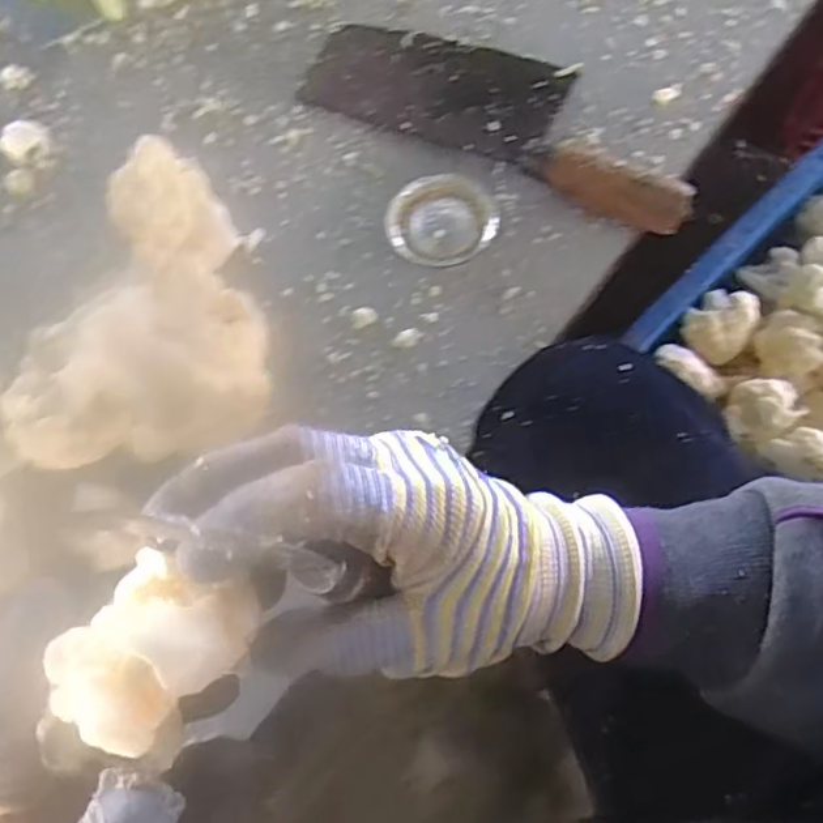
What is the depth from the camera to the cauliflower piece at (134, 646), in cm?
21.3
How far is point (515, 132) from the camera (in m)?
0.454
